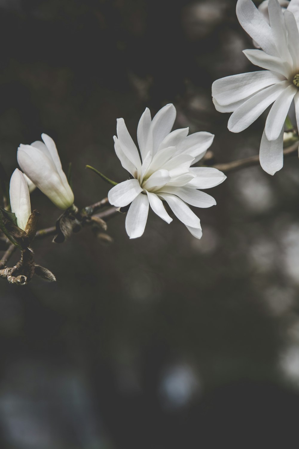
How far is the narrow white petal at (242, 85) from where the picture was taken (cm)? 27.2 centimetres
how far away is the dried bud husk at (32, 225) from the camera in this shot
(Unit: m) 0.263 metres
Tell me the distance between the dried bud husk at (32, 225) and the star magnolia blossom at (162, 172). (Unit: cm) 9.4 centimetres
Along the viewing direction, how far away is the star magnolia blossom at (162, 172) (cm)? 25.7 centimetres
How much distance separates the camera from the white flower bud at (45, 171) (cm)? 26.3 centimetres
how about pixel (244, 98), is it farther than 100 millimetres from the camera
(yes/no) Yes
